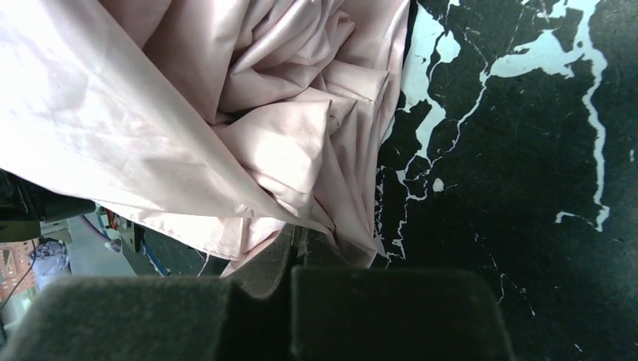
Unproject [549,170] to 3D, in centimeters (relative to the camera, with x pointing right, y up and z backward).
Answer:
(6.3, 0.4, -8.8)

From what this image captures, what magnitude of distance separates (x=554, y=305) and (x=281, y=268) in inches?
3.18

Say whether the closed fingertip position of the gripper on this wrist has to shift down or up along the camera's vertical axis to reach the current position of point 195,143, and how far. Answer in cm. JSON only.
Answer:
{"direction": "up", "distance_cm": 3.0}

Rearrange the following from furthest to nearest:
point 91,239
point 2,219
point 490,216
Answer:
1. point 91,239
2. point 2,219
3. point 490,216

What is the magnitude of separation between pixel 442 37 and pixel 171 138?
0.287ft

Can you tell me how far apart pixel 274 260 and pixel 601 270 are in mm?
87

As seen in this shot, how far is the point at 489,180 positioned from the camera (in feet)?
0.324

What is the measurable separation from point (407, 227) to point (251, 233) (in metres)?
0.060

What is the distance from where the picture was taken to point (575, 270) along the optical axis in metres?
0.089

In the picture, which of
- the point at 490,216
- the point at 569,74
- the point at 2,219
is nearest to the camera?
the point at 569,74

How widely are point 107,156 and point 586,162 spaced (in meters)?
0.138

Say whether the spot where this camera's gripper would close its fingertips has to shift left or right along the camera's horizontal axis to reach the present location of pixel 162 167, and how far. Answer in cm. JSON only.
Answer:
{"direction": "left", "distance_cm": 4.2}

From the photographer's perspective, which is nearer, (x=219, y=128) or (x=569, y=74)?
(x=569, y=74)

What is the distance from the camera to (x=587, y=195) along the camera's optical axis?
0.084m

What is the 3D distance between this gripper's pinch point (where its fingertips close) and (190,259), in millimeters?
157

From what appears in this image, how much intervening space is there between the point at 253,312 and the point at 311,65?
86 millimetres

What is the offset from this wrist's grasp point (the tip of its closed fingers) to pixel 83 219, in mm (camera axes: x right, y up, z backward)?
(-373, -39, -370)

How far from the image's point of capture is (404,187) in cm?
11.9

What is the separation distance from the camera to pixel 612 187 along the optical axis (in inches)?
3.16

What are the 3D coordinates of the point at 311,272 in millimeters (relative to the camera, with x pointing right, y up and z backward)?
(-1, -9, -35)

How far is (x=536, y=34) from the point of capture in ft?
0.273

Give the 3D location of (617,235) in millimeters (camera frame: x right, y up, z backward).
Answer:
(75, -13, -82)

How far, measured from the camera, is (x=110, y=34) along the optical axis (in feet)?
0.274

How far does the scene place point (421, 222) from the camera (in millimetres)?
118

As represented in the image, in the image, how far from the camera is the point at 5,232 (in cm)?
30.1

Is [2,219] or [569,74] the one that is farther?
[2,219]
